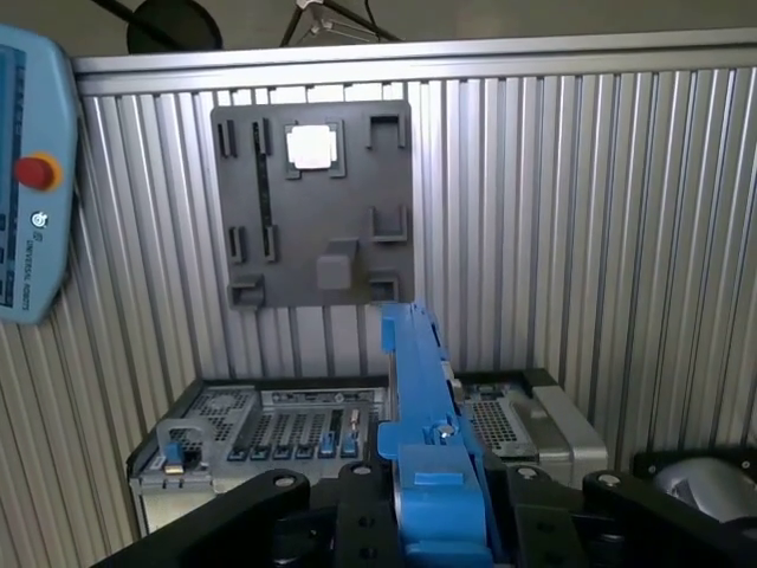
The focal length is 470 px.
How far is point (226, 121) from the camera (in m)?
0.472
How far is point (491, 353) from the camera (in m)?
0.555
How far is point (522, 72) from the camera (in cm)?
48.8
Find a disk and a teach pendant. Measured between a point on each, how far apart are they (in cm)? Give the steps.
Disk: at (421, 380), depth ≈ 17.2 cm
Teach pendant: at (30, 178), depth ≈ 43.8 cm
Gap across the image ≈ 37.3 cm
Depth gap = 43.8 − 17.2 = 26.6 cm
Total distance = √(gap across the image² + depth gap²) = √(37.3² + 26.6²) = 45.8 cm
